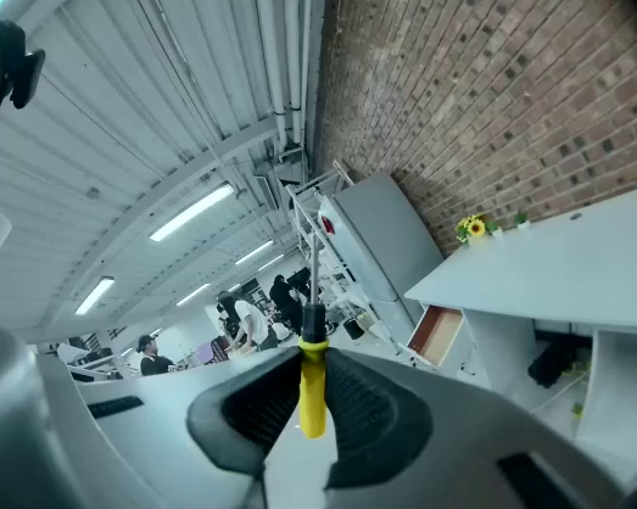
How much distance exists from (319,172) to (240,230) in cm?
210.8

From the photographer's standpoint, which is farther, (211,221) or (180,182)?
(211,221)

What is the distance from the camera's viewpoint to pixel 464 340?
639 millimetres

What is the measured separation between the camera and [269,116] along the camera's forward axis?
184.3 centimetres

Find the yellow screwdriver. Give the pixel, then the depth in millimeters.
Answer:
(312, 402), 101 millimeters

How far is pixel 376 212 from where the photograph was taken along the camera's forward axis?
1.235 metres

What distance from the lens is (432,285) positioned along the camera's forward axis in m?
0.856

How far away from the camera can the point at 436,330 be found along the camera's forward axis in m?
0.881

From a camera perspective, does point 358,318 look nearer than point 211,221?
Yes

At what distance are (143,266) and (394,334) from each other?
4079mm

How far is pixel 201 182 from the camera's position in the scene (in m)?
2.080

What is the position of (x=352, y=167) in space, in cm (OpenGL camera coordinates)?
(35.3, 89.7, -179.5)

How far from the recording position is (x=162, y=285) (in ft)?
10.780

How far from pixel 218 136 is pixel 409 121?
185.8 cm

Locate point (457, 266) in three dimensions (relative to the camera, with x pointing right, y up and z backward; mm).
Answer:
(741, -57, -857)

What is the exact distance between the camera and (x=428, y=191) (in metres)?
1.143

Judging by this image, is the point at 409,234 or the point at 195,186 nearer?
the point at 409,234

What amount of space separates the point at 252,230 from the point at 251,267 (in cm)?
85.6
